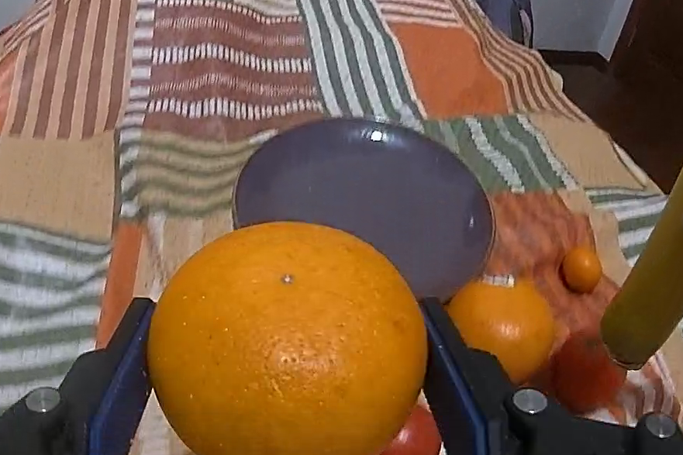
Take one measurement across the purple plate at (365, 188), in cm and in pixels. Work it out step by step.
Actual size: about 19.4 cm
Edge pixels: (255, 152), (492, 243)
Size in the image = sqrt((492 - 255)^2 + (243 - 152)^2) = 254 px
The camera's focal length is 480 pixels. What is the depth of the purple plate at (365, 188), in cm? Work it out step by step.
Distance = focal length * actual size / size in the image = 480 * 19.4 / 254 = 36.7 cm
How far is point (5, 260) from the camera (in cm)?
27.9
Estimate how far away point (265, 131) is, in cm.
43.6
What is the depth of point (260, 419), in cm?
8.0
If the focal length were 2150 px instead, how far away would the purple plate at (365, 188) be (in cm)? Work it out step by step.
Distance = focal length * actual size / size in the image = 2150 * 19.4 / 254 = 164.2 cm
